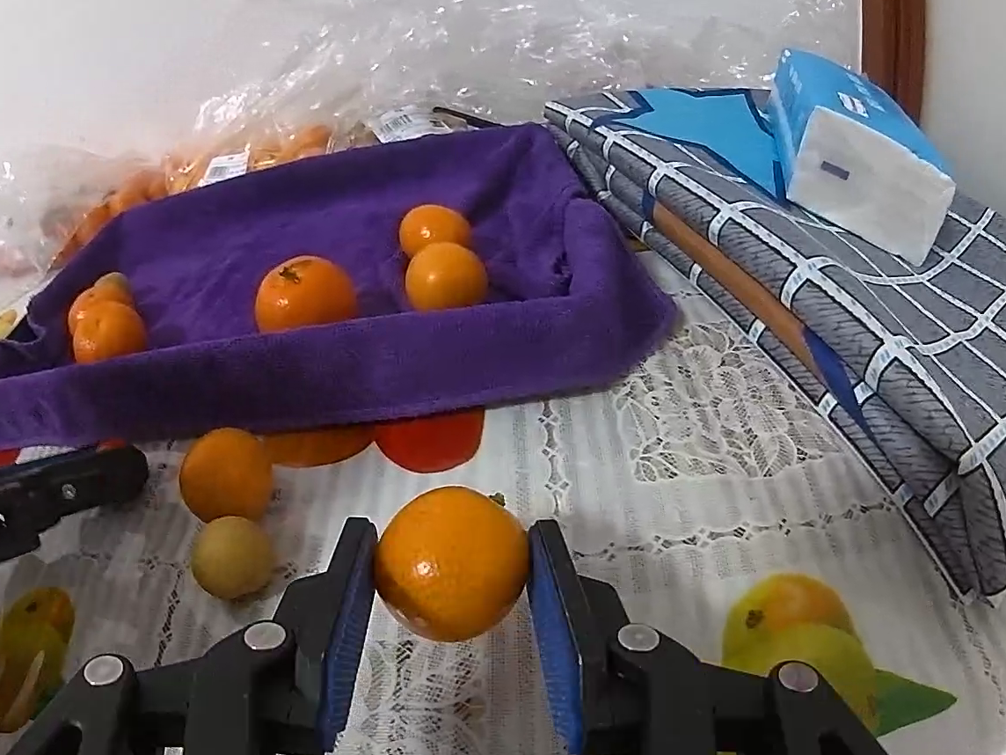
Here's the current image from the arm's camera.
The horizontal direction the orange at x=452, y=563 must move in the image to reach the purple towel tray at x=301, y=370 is left.
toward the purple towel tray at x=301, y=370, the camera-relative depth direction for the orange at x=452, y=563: farther
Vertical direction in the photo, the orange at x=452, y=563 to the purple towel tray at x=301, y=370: up.
